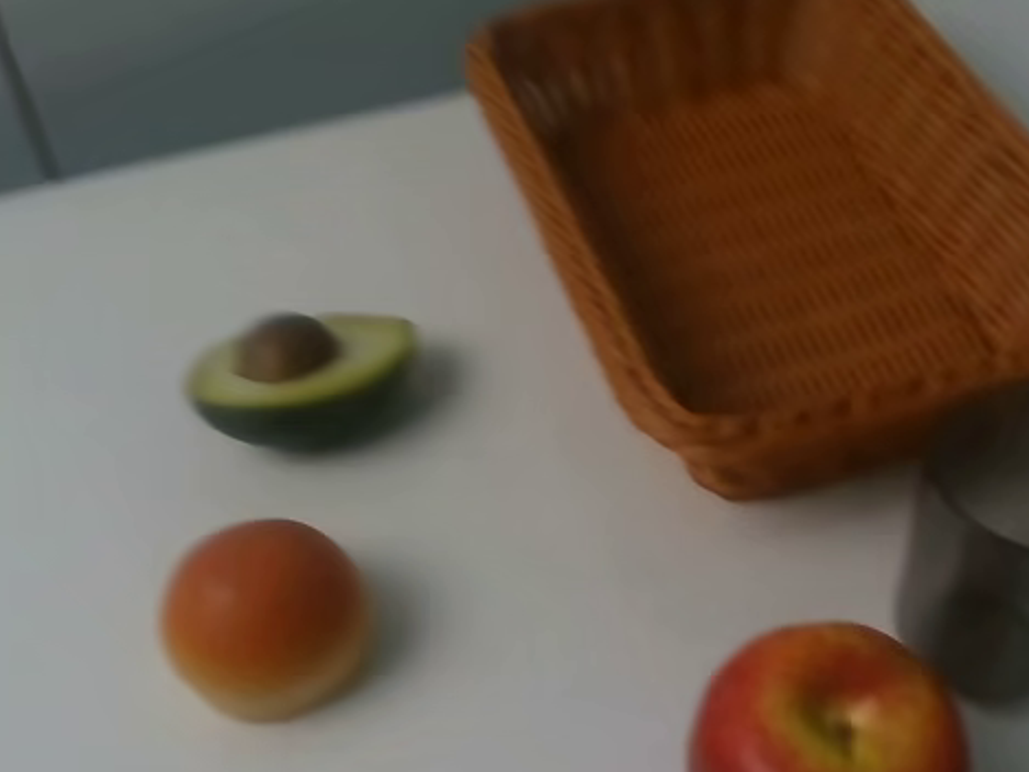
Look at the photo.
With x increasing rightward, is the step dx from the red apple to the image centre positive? No.
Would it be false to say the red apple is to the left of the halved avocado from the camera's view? Yes.
